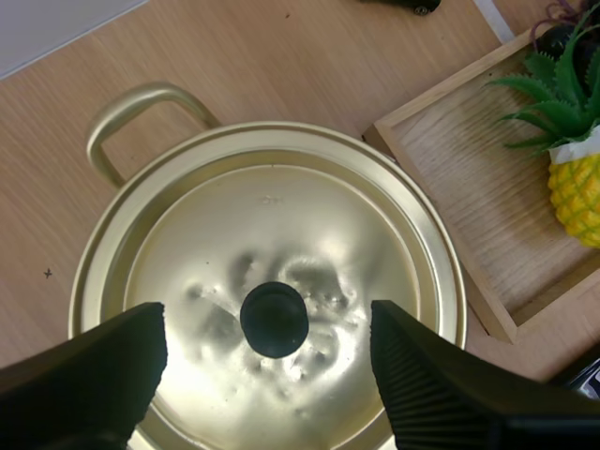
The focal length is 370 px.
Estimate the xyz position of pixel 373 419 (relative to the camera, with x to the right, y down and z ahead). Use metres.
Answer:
(0.031, 0.090, 0.164)

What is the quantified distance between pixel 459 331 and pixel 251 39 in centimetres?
21.7

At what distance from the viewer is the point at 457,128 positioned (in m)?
0.245

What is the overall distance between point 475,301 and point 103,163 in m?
0.225

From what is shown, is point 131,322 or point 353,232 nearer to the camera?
point 131,322

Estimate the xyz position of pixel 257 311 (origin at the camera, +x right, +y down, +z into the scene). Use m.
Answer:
(-0.017, 0.033, 0.134)

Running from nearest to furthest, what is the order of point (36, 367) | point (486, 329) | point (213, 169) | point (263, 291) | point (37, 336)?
point (36, 367) → point (263, 291) → point (213, 169) → point (37, 336) → point (486, 329)

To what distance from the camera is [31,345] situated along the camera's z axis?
219 millimetres

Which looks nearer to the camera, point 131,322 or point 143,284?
point 131,322

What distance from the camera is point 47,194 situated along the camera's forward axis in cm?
22.5

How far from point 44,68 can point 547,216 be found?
1.128 ft

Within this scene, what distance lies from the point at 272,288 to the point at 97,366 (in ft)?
0.242

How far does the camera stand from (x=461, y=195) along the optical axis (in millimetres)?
242

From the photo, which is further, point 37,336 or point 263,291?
point 37,336

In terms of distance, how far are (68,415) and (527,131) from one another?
286mm

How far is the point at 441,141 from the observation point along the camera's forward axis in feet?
0.798

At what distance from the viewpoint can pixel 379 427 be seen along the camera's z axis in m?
0.163

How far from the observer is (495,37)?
261mm

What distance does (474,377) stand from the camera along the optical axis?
6.5 centimetres

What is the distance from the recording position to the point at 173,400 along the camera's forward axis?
0.158 m

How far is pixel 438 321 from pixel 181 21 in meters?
0.241

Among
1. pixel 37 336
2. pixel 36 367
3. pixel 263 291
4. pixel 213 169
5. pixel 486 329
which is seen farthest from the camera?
pixel 486 329

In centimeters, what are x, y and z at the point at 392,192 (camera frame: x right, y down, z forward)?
(4.1, -1.3, 17.0)
